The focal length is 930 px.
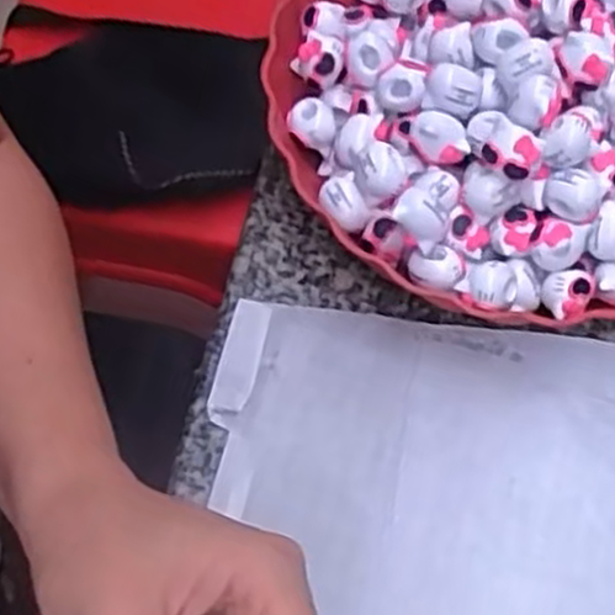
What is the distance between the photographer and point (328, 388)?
42.0 centimetres

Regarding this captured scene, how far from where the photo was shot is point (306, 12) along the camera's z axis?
0.475 metres

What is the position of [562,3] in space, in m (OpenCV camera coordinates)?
(0.119, -0.142, 0.432)

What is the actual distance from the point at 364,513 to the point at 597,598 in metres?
0.108

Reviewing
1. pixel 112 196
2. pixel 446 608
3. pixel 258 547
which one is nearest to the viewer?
pixel 258 547

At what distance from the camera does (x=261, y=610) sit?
0.229 m

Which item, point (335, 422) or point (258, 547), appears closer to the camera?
point (258, 547)

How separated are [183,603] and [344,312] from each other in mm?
222

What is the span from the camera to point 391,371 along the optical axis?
1.380ft

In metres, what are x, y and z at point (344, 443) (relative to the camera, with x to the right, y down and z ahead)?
(0.017, 0.060, 0.409)

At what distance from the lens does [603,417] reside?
41.3 cm

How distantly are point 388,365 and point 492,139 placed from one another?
11.0 cm

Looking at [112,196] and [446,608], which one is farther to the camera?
[112,196]

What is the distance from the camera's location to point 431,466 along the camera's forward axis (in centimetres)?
40.3

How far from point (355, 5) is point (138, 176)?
338 mm

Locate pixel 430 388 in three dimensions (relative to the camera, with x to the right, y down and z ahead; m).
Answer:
(0.056, 0.037, 0.417)

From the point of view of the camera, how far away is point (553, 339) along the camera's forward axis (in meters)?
0.422

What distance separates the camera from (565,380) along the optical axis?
1.370 feet

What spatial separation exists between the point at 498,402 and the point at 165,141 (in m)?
0.450

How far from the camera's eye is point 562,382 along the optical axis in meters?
0.418

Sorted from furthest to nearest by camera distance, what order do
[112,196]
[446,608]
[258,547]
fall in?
[112,196] → [446,608] → [258,547]

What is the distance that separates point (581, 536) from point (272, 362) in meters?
0.159
